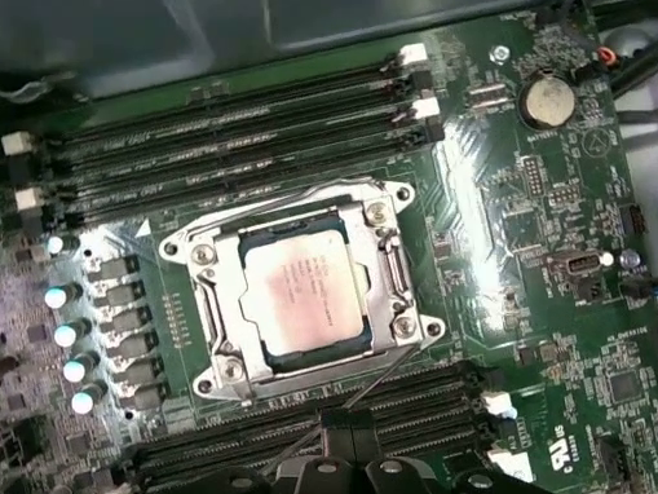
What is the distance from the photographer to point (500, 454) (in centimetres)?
19.6

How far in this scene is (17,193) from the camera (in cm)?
17.7

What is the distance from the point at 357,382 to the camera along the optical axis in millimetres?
208

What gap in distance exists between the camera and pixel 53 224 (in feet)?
0.604

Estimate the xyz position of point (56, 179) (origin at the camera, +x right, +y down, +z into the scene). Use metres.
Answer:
(-0.102, -0.025, 0.188)

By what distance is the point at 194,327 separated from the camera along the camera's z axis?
0.202 meters

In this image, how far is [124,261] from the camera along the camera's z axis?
0.632 feet

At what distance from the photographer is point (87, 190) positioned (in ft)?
0.637

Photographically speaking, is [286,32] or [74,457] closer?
[286,32]

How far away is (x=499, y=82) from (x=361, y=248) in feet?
0.292

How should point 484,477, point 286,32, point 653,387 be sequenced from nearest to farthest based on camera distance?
point 484,477, point 286,32, point 653,387

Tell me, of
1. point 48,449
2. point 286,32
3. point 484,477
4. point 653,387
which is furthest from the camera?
point 653,387

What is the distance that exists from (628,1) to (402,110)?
0.124 meters

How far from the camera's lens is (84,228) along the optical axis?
0.642 feet

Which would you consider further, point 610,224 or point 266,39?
point 610,224

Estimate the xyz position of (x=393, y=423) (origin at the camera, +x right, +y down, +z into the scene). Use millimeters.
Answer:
(26, 70, 207)

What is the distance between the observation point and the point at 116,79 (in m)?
0.188

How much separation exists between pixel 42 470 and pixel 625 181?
26.3cm

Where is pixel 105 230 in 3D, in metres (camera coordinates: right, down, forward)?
(-0.087, -0.006, 0.197)

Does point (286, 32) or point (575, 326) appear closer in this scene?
point (286, 32)
